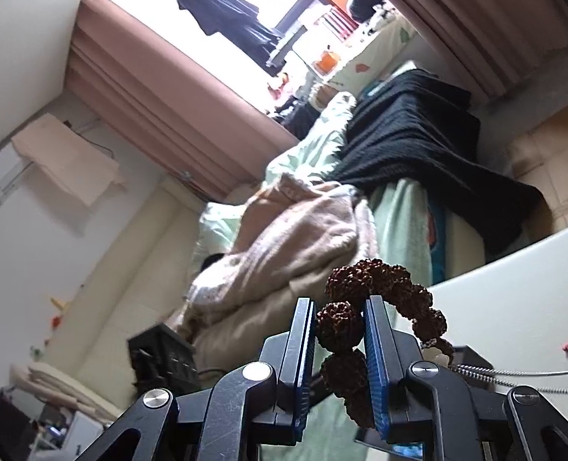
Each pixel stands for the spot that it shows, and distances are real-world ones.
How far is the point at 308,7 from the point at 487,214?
7.400 feet

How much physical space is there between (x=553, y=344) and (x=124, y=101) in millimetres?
2546

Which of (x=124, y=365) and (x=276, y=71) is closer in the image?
(x=124, y=365)

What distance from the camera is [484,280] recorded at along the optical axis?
1.098 feet

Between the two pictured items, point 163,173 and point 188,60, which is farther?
point 163,173

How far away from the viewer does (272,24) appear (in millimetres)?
2358

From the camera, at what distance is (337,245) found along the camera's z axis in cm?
60.1

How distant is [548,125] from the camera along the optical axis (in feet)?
2.948

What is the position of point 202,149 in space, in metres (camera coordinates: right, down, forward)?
(-0.577, -0.550, 2.221)

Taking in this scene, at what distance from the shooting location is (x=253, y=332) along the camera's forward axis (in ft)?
2.271

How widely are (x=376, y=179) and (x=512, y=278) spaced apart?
46.8 centimetres

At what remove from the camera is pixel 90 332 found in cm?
173.9

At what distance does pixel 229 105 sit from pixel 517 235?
1668mm

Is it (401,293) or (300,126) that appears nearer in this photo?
(401,293)

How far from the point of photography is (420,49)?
1.308 meters

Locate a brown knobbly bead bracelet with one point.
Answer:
(343, 327)

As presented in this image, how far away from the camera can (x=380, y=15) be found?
1.320m

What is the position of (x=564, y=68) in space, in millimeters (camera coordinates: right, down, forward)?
(1177, -713, 918)
